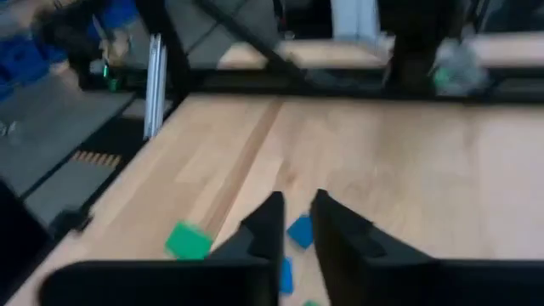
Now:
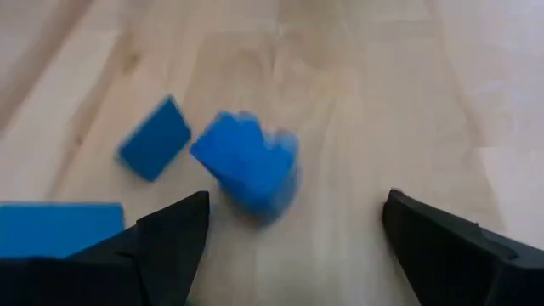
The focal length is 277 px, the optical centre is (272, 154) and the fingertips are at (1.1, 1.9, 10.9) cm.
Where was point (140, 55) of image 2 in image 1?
[294, 176]
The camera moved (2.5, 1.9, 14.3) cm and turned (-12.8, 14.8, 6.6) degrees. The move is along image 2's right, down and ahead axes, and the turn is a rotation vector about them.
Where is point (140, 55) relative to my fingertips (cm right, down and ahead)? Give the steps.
In image 1: (294, 176)
Lens distortion: small
Corrected for the turn = (294, 176) rotated by (12.8, -14.8, -6.6) degrees = (220, 115)
Shift in x = 220 - 140 = 80 px
Pixels from centre = 220 - 272 = -52 px
Depth = (focal length · move right - pixels from centre · move ahead) / shift = (277 · 2.5 - (-52) · 14.3) / 80 = (692.5 - (-743.6)) / 80 = 1436.1 / 80 = 18.0 cm
Right of the camera = (x - centre x) · depth / focal length = (140 - 272) · 18.0 / 277 = -8.6 cm
Down from the camera = (y - centre y) · depth / focal length = (55 - 154) · 18.0 / 277 = -6.4 cm
From the fingertips = (right, down, depth) - fingertips = (-8.6, -6.4, 18.0) - (1.1, 1.9, 10.9) = (-9.7, -8.3, 7.1) cm
If I closed now, would that point be between the fingertips? no
